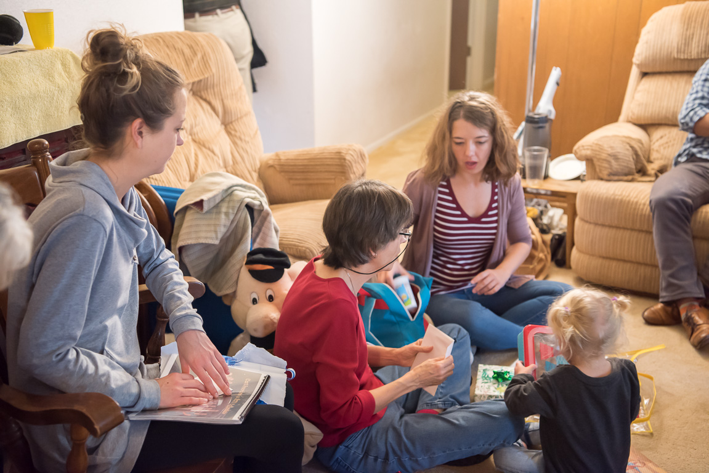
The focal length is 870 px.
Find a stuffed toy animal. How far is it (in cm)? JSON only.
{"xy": [260, 296], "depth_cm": 250.7}
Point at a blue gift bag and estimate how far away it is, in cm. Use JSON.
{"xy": [393, 313], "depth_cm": 258.6}
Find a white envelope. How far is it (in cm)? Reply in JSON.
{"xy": [437, 351], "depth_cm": 222.8}
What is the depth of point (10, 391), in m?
1.716
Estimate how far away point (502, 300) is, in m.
2.837
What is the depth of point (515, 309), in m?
2.808
